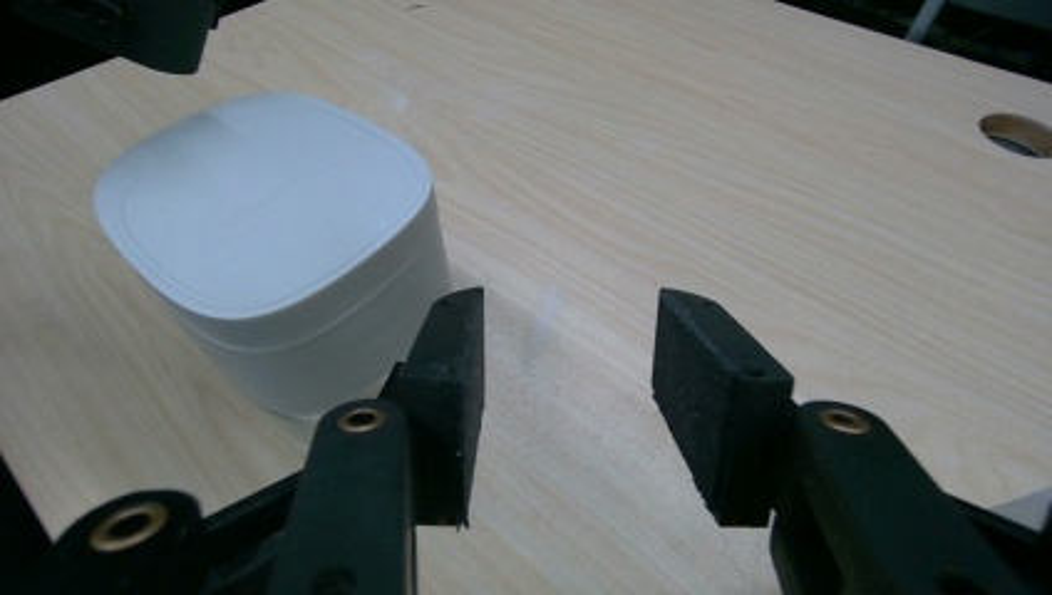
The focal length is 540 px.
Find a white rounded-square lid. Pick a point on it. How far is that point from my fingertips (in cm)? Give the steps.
Where the fingertips would meet: pixel (567, 338), depth ≈ 11.2 cm
White rounded-square lid: pixel (254, 202), depth ≈ 13.8 cm
Forward = object depth - fingertip depth = 13.8 - 11.2 = 2.6 cm
Right of the fingertips ≈ -7.8 cm
Down from the fingertips ≈ -3.3 cm
Total distance = √(forward² + right² + down²) = √(2.6² + (-7.8)² + (-3.3)²) = 8.9 cm
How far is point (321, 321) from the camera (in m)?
0.128
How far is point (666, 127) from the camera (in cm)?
34.8
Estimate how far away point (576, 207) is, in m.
0.302
